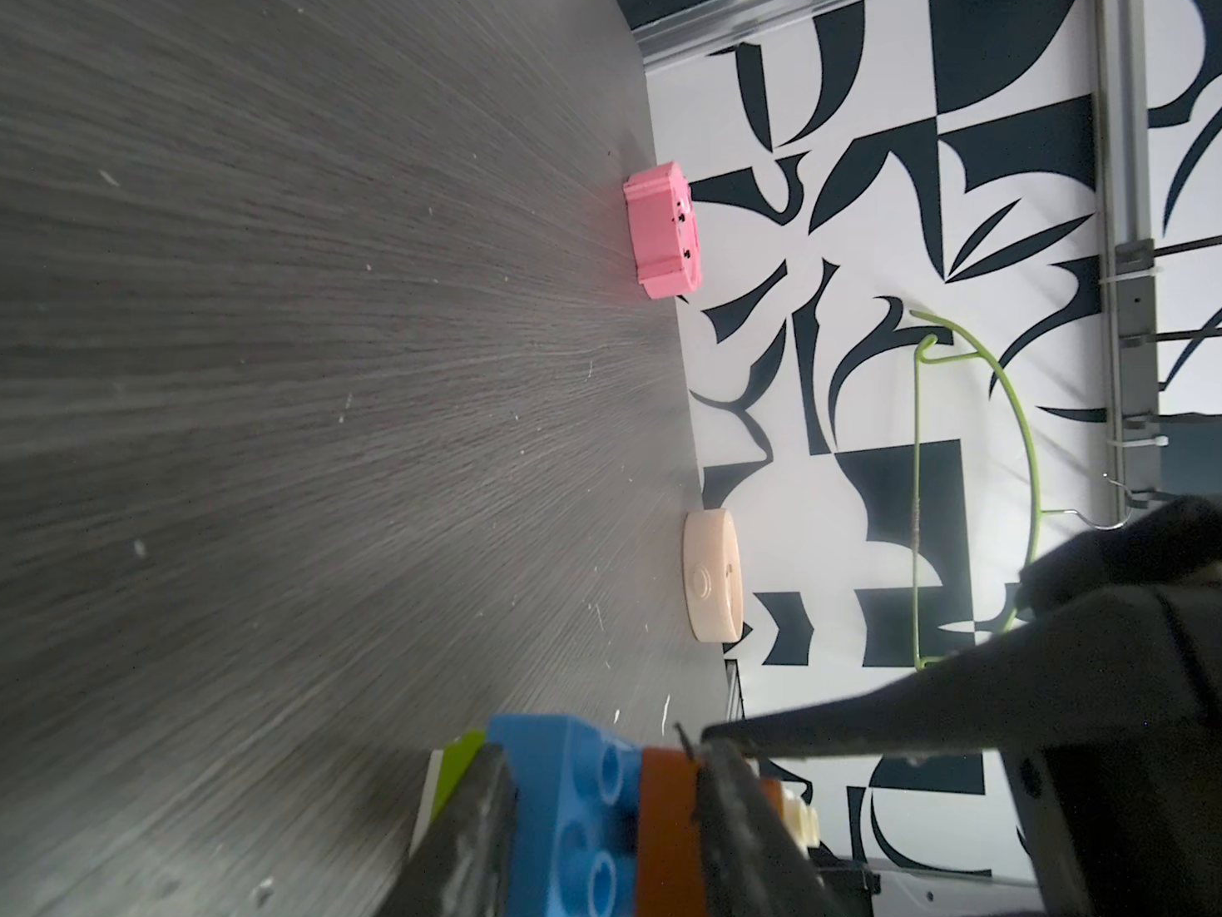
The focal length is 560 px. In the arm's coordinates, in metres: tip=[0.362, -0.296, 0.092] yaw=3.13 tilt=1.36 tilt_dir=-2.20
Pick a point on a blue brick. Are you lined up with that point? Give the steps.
Blue brick: at (578, 769)
Spot straight below the gripper: (597, 777)
Error right in the picture ≈ -0.004 m
Error up in the picture ≈ 0.001 m
Picture right, in the arm's axes = (cos(yaw), sin(yaw)) = (cos(3.13), sin(3.13)) = (-1.000, 0.012)
Picture up, in the arm's axes = (-sin(yaw), cos(yaw)) = (-0.012, -1.000)
Move = error right × picture right + error up × picture up = -0.004 × (-1.000, 0.012) + 0.001 × (-0.012, -1.000) = (0.004, -0.001) m
Target = tip + move = (0.362, -0.296) + (0.004, -0.001) = (0.366, -0.297) m
Distance to move = √(0.004² + (-0.001)²) = 0.004 m
Lined up (within 0.02 m)? 0.004 < 0.02, so yes
